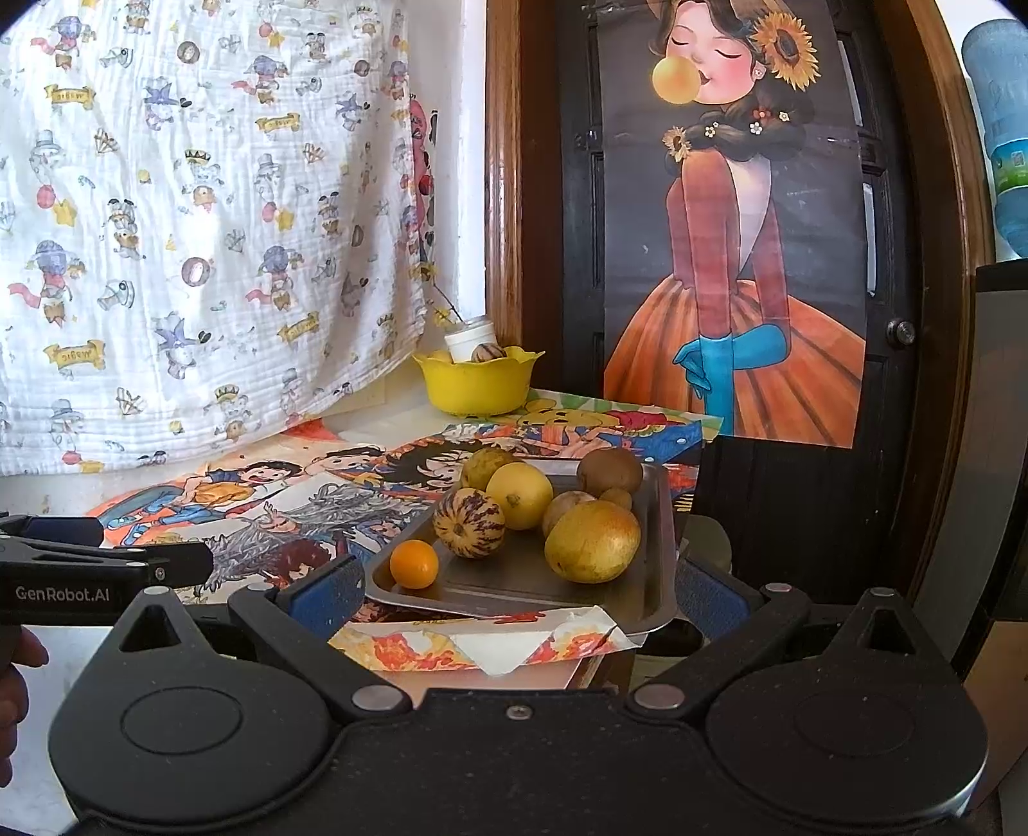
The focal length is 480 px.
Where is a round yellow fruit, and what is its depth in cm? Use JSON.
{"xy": [594, 541], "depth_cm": 28.6}
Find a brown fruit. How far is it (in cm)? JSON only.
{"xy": [604, 468], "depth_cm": 41.7}
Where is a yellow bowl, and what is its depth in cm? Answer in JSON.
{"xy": [494, 387], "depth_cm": 72.7}
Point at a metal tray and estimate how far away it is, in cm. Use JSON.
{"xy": [512, 582], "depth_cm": 31.1}
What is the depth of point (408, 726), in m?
0.050
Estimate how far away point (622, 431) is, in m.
0.587
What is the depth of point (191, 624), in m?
0.063
